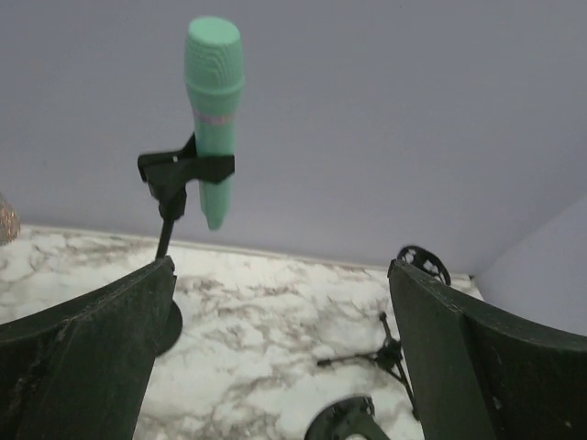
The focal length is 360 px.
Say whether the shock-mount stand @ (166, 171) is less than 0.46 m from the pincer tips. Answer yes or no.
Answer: Yes.
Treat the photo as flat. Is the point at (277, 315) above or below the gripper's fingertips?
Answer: Below.
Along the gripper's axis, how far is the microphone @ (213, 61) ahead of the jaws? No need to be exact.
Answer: About 0.16 m.
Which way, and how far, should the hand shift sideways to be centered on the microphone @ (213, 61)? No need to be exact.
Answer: Left 0.05 m.
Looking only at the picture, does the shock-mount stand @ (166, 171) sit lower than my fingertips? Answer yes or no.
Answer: No.
